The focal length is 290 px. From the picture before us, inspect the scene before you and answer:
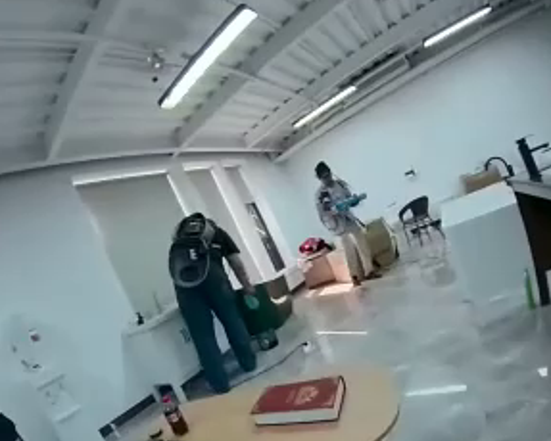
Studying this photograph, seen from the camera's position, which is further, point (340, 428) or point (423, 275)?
point (423, 275)

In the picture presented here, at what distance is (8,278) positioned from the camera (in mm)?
1720

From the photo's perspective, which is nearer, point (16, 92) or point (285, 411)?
point (285, 411)

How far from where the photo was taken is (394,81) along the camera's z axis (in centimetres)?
510.3

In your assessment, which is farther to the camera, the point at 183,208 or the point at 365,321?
the point at 183,208

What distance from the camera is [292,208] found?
587.4 cm

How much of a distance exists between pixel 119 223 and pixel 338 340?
102.49 inches

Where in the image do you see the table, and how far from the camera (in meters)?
(359, 426), 0.663 meters

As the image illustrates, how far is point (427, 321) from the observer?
6.996 feet

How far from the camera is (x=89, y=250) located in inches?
97.39

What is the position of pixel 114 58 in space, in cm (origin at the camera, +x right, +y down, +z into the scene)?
(-122.1, -145.9, 217.7)

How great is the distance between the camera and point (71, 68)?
6.143ft

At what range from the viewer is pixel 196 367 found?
2.366 m

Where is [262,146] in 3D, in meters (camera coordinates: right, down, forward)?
(-0.220, -1.399, 5.767)

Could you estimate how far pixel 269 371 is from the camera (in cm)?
226.0

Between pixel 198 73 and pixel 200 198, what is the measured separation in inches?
80.31

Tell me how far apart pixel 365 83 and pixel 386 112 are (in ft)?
1.954

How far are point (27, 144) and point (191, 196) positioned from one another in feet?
7.417
